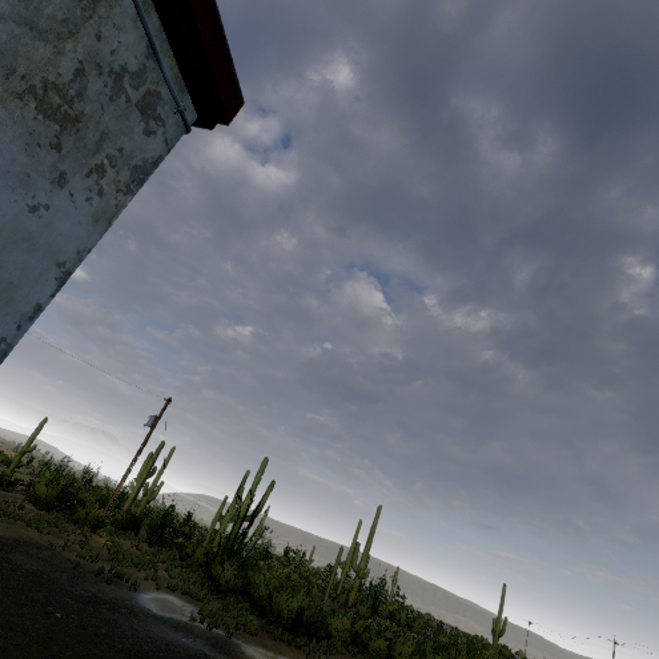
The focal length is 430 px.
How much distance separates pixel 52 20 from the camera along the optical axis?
1.29m

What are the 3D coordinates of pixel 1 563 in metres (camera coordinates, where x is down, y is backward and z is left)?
(5.98, -10.83, 8.30)

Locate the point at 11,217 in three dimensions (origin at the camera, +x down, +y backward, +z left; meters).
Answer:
(-0.33, -1.32, 0.95)

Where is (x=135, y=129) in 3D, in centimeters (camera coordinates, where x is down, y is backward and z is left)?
(-76, -167, 74)

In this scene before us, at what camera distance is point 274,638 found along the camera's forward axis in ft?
50.5

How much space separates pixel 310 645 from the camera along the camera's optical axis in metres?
16.1

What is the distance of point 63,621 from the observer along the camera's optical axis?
873 cm

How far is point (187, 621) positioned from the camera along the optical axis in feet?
43.2

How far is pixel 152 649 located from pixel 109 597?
146 inches

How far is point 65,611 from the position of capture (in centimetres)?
931

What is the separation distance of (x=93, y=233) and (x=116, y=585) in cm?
1652

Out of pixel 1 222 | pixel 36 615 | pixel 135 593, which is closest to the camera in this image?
pixel 1 222

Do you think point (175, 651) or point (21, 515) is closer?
point (175, 651)

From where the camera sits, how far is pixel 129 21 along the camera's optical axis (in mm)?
1534

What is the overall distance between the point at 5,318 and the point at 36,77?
0.73m

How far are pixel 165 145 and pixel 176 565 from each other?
2626 cm

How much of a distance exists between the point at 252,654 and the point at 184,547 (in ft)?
48.2

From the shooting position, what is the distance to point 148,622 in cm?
1119

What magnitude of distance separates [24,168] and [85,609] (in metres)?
12.4

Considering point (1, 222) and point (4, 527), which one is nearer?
point (1, 222)

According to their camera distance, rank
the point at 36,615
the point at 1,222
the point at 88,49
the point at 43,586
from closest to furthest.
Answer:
1. the point at 1,222
2. the point at 88,49
3. the point at 36,615
4. the point at 43,586

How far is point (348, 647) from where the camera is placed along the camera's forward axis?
19.7m

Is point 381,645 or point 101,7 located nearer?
point 101,7
